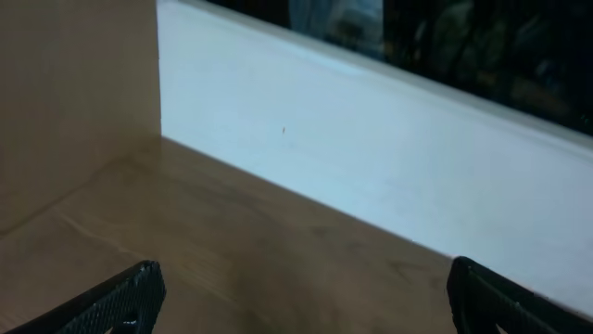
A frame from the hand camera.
| the spot at pixel (389,303) distance from viewpoint | 0.622 m. |
| real distance the spot at pixel (389,303) to the spot at pixel (63,57) | 0.770 m. |
| further back: the spot at pixel (492,244) or the spot at pixel (63,57) | The spot at pixel (492,244). |
| the spot at pixel (364,276) depth beyond the spot at pixel (450,19) | 0.138 m. |
